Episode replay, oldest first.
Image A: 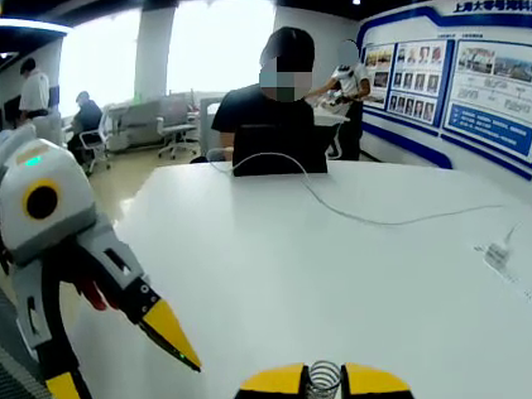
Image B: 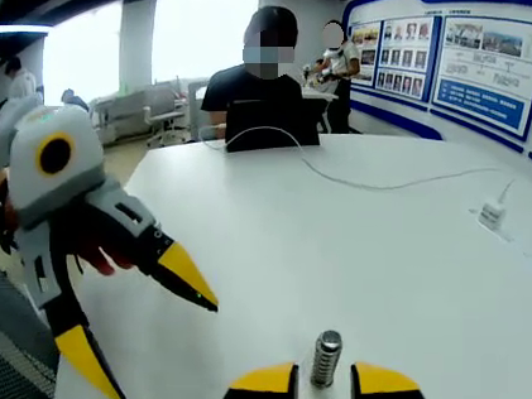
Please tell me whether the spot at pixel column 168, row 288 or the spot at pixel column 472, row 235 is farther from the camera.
The spot at pixel column 472, row 235.
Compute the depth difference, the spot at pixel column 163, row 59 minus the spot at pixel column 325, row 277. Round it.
Approximately 349 centimeters.
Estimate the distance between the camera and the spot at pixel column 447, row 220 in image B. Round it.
Approximately 33 centimeters.
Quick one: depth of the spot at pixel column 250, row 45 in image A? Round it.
Approximately 391 centimeters.
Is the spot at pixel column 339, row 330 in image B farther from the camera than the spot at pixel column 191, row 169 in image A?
No.
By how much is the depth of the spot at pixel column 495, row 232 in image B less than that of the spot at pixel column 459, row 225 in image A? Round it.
11 centimeters.
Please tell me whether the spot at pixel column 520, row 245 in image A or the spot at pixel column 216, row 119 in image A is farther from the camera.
The spot at pixel column 216, row 119 in image A.
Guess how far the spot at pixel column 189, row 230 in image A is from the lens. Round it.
Approximately 39 centimeters.
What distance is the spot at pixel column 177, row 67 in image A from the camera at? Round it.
Approximately 389 centimeters.
